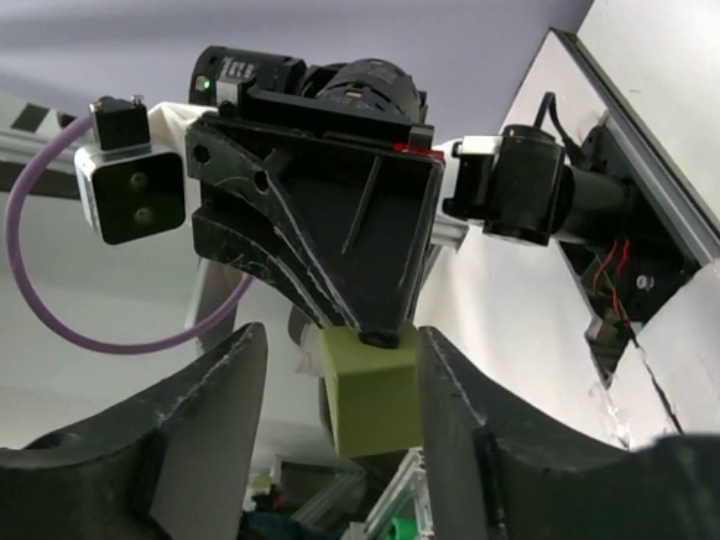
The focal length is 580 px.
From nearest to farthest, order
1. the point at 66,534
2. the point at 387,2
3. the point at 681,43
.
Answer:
the point at 66,534 → the point at 681,43 → the point at 387,2

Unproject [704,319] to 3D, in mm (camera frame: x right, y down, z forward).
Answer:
(231, 33, 382)

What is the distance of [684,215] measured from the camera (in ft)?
1.36

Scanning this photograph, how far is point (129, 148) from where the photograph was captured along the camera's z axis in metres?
0.25

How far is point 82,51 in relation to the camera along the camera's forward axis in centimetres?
71.8

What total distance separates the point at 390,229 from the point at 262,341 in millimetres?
71

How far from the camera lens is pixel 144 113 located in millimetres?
252

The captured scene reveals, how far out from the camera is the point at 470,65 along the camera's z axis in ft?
2.32

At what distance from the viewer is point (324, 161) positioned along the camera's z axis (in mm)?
219

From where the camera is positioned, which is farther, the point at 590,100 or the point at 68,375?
the point at 68,375

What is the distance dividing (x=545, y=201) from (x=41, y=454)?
0.42 meters

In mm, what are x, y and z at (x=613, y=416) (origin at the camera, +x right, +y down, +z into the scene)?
(202, 117, 456)

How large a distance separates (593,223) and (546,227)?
49mm

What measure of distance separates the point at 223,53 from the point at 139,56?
479mm

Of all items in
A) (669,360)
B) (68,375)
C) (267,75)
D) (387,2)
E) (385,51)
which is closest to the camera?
(267,75)

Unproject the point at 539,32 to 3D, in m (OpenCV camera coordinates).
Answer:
(0.213, -0.282, 0.676)

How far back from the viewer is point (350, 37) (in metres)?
0.69

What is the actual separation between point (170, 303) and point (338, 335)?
3046mm

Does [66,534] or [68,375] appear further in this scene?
[68,375]

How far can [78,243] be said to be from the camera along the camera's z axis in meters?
2.76

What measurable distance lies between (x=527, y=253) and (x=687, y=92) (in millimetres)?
247

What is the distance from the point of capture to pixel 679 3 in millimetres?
470
